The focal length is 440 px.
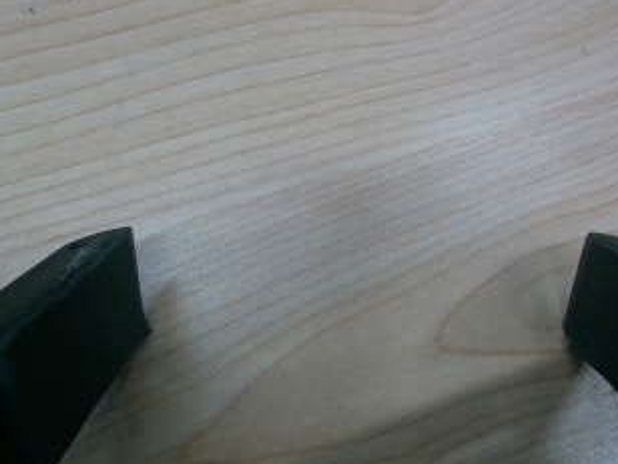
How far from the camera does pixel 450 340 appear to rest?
94 millimetres

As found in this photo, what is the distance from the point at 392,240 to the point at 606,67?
8.8 centimetres

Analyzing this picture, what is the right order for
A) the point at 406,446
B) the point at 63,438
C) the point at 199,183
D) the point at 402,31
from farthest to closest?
1. the point at 402,31
2. the point at 199,183
3. the point at 406,446
4. the point at 63,438

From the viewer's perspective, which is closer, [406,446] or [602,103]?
[406,446]

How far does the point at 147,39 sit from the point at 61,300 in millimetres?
99

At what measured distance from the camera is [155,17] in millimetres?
137

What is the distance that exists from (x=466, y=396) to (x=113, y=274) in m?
0.073

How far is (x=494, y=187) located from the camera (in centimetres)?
11.0

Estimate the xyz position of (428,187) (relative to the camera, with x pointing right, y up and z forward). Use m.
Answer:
(0.030, 0.011, 0.111)

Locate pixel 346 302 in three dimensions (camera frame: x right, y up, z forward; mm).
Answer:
(8, -16, 98)

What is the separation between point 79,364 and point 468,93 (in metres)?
0.115

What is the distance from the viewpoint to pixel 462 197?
109 mm

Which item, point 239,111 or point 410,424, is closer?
point 410,424

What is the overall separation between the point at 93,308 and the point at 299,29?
10.4 cm

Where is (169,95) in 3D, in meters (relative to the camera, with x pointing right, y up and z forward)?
(-0.040, 0.039, 0.124)

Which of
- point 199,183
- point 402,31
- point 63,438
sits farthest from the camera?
point 402,31

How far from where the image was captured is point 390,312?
0.097 meters

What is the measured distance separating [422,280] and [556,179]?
0.046m

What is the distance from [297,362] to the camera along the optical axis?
3.65 inches

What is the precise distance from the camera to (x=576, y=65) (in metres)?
0.128

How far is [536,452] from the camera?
84 millimetres

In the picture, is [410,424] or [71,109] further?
[71,109]

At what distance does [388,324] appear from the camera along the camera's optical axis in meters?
0.096
